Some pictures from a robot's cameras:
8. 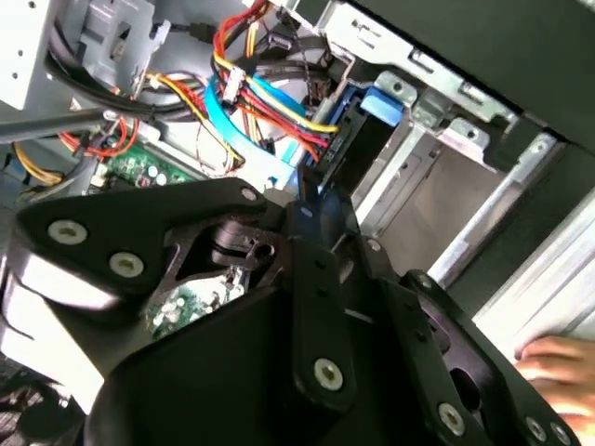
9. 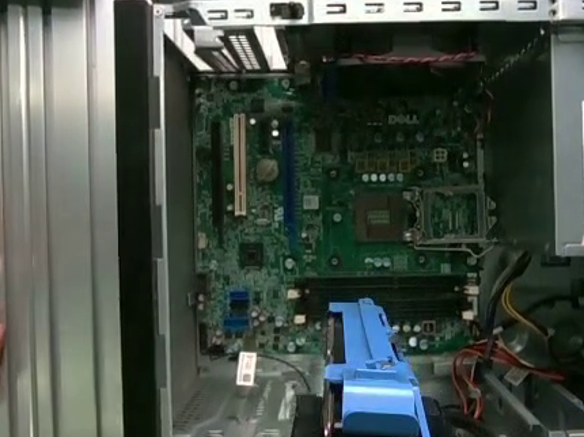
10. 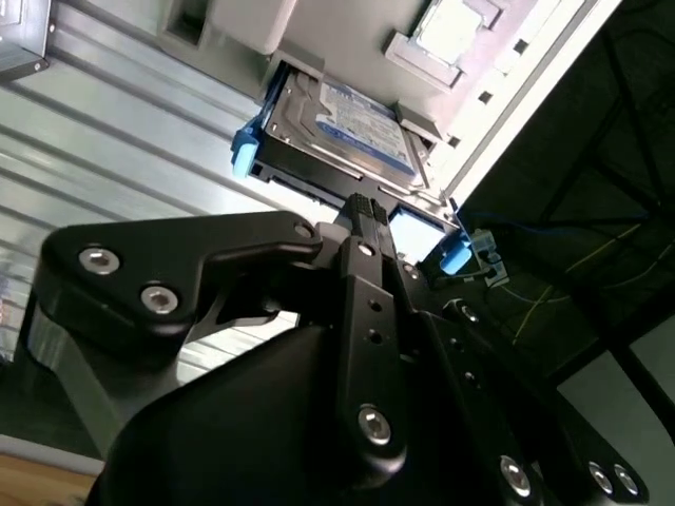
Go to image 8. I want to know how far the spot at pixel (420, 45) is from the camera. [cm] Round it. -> The camera is separated from the spot at pixel (420, 45) by 13 centimeters.
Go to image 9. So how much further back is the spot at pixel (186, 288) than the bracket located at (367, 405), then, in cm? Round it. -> The front-to-back separation from the bracket located at (367, 405) back to the spot at pixel (186, 288) is 33 centimeters.
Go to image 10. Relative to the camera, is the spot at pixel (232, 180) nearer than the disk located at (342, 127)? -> nope
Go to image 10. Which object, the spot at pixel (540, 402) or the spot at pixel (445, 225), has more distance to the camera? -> In terms of distance to the camera, between the spot at pixel (540, 402) and the spot at pixel (445, 225) the larger belongs to the spot at pixel (445, 225).
